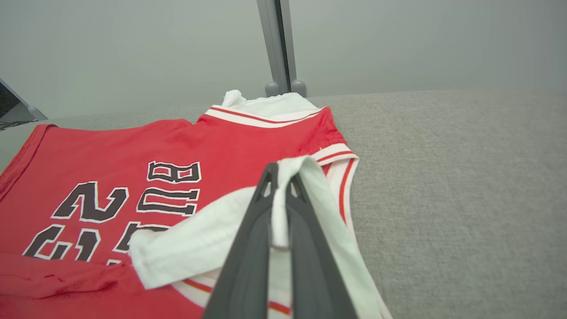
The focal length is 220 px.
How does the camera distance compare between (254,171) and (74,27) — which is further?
(74,27)

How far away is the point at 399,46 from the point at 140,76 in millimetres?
684

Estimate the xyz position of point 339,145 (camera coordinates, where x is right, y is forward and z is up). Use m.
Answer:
(0.052, 0.198, 0.010)

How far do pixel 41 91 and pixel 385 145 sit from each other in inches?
43.50

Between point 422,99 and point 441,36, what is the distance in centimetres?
29.8

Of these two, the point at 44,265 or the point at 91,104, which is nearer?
the point at 44,265

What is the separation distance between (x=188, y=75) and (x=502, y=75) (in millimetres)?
771

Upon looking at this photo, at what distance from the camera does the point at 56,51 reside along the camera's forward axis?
23.18 inches

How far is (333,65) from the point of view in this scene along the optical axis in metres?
0.52

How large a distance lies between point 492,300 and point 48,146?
0.47 meters

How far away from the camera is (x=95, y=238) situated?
0.572 ft

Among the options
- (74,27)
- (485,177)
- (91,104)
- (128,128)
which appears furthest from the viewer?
(91,104)

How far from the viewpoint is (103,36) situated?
0.54 meters

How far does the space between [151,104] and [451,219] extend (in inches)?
30.83

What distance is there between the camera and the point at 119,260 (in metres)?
0.16

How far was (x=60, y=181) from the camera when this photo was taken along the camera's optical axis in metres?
0.23

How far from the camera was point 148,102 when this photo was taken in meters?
0.68

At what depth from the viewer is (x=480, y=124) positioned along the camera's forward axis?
213 millimetres

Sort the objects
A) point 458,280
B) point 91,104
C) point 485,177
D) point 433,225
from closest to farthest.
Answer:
point 458,280, point 433,225, point 485,177, point 91,104

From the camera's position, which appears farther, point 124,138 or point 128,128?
point 128,128

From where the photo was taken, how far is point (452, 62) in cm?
47.5

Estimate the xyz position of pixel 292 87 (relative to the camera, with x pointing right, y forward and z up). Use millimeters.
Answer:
(26, 571, 182)

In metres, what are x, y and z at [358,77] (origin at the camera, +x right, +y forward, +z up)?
(0.187, 0.536, 0.198)
